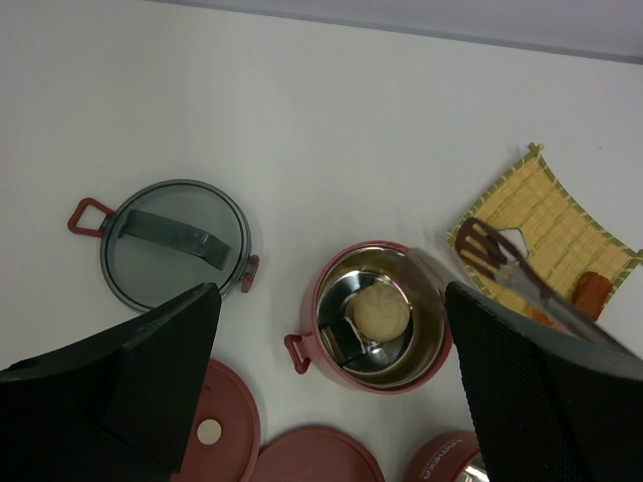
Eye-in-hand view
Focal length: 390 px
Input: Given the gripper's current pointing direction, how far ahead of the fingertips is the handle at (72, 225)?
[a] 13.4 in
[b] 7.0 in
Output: b
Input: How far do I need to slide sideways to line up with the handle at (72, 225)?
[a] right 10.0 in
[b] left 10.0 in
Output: b
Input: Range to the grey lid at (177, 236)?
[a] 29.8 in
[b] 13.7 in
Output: b
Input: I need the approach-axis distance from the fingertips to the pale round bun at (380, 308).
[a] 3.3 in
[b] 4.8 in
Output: b
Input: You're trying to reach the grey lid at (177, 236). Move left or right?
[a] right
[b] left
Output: b
